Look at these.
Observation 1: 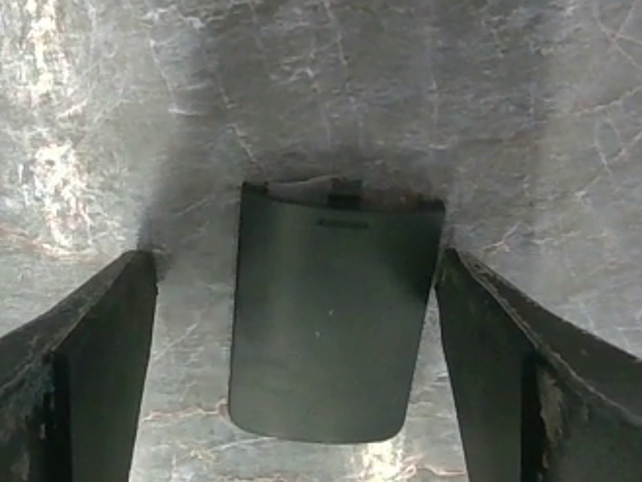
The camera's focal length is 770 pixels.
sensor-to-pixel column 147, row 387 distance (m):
0.167
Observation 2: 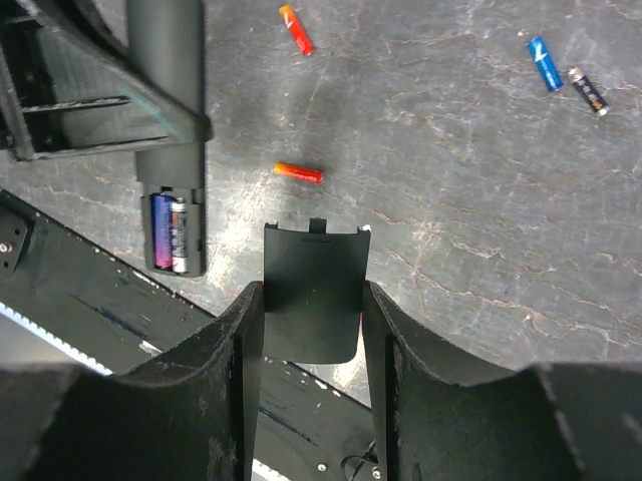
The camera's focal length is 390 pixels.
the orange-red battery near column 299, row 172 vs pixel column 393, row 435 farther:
orange-red battery near column 299, row 172
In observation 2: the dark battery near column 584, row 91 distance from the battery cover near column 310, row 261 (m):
0.281
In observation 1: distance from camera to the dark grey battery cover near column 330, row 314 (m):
0.149
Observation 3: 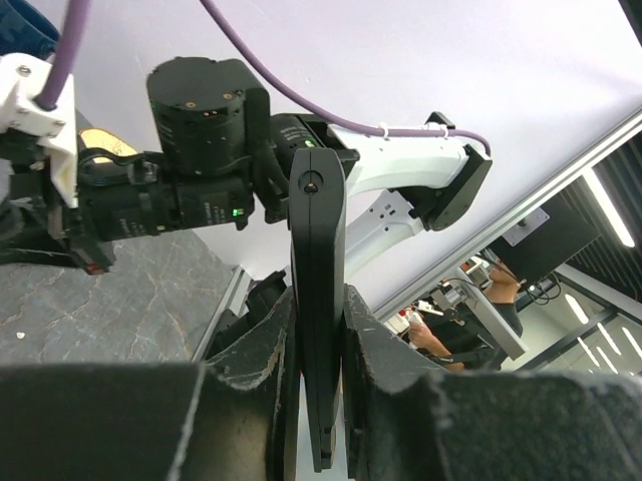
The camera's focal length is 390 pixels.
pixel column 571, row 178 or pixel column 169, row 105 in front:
pixel column 169, row 105
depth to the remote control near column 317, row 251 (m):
0.090
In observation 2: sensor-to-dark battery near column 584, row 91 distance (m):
0.292
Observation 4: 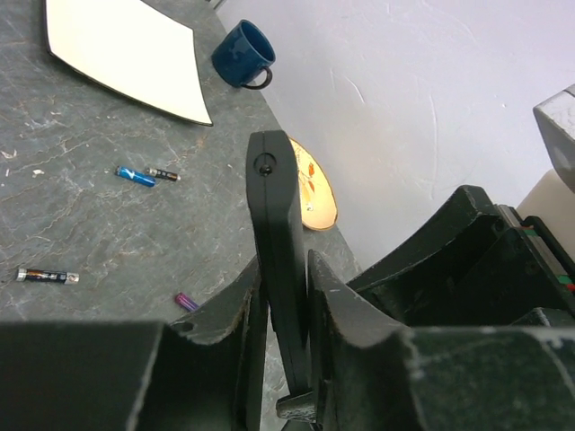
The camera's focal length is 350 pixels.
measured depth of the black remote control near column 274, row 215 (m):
0.086
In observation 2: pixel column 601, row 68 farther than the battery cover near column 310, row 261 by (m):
0.153
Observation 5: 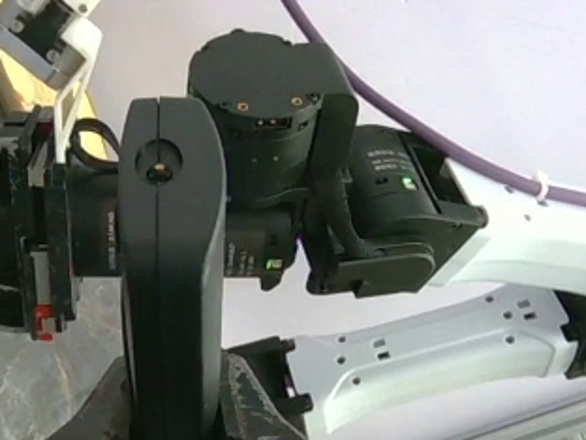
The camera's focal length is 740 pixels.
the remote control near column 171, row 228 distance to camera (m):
0.088
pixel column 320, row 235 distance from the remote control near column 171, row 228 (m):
0.274
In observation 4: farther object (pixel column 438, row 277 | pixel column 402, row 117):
pixel column 402, row 117
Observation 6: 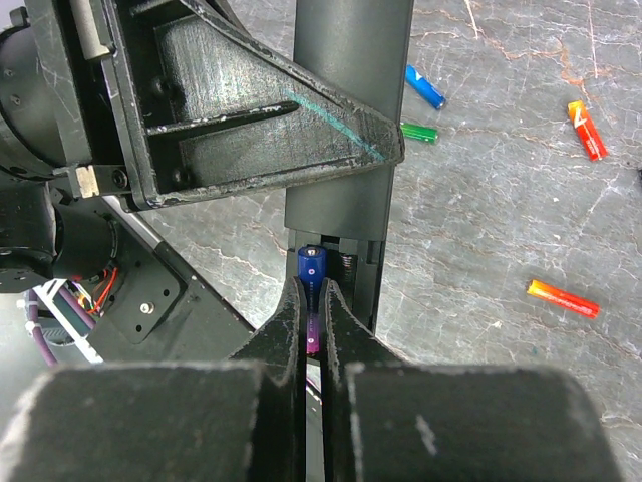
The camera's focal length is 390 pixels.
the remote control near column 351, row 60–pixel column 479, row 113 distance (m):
0.206
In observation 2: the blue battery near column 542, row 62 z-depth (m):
0.293
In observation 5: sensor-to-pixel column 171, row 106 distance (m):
0.098
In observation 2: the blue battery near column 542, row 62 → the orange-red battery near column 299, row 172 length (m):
0.206
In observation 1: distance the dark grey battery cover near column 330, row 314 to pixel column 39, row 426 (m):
0.072
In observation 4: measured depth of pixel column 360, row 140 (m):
0.723
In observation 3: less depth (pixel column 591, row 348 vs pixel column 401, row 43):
pixel column 401, row 43
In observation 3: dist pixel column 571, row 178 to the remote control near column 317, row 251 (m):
0.922
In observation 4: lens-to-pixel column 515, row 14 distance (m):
0.565
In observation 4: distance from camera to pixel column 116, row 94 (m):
0.429
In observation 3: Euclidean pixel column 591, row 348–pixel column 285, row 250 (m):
4.757
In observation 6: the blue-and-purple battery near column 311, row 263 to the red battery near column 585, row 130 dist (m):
0.240
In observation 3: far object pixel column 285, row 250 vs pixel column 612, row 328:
pixel column 612, row 328
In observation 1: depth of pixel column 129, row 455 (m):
0.131
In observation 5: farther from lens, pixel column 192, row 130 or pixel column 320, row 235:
pixel column 320, row 235
